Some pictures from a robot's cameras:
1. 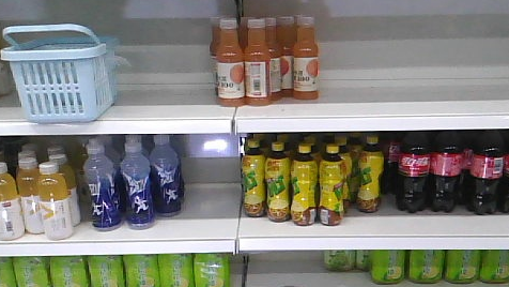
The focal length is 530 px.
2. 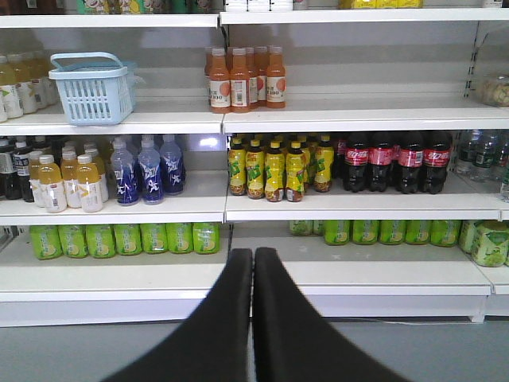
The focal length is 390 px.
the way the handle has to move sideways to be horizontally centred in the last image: right.
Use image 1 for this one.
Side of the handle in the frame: left.
